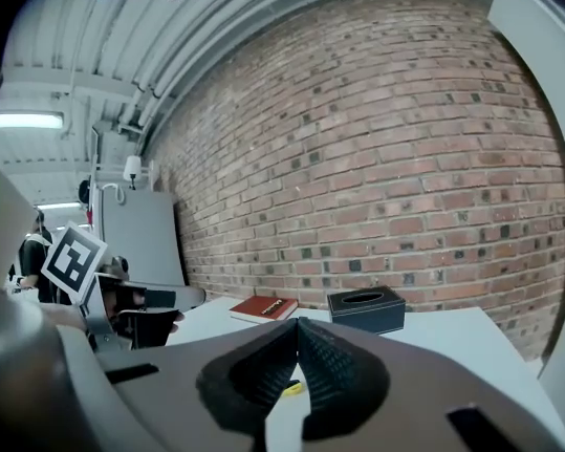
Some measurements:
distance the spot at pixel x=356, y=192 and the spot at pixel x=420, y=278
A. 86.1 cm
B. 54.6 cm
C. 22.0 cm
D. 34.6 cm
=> D
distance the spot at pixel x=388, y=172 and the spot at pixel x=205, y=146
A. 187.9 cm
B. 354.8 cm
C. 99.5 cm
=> C
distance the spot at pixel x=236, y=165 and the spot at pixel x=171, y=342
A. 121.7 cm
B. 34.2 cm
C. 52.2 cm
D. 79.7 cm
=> D
